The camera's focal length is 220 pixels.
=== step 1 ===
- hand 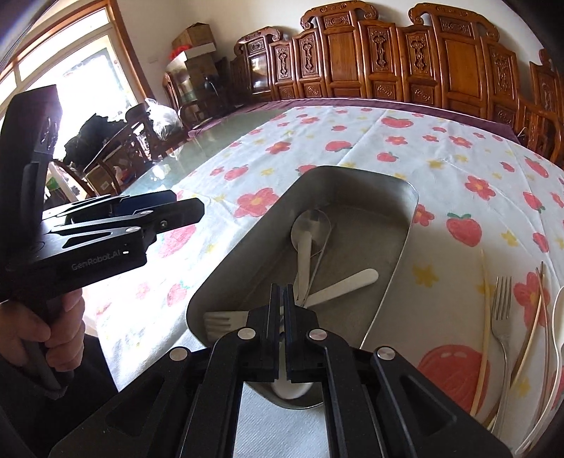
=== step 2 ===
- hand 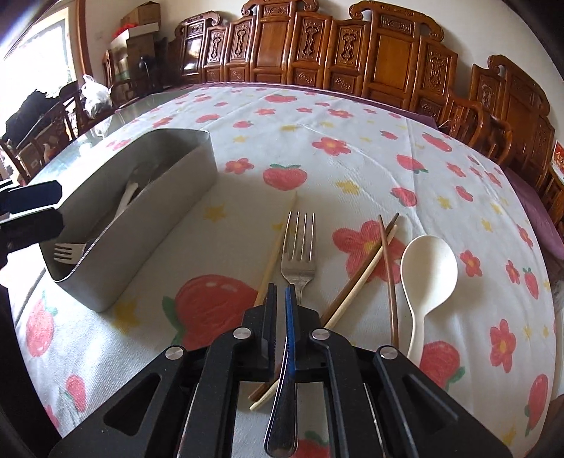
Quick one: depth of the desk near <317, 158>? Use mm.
265
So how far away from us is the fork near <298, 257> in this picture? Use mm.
170
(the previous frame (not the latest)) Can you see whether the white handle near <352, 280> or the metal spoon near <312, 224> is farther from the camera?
metal spoon
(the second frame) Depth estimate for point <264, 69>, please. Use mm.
1041
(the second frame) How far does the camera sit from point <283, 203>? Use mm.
210
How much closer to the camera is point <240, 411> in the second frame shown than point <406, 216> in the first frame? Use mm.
93
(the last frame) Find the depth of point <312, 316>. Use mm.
96
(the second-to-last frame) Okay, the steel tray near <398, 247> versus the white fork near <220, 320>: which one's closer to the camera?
white fork
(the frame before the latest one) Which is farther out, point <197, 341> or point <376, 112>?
point <376, 112>
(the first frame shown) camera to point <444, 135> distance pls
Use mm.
324
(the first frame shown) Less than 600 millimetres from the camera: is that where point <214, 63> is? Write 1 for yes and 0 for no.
0
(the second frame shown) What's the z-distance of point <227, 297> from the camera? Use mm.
149
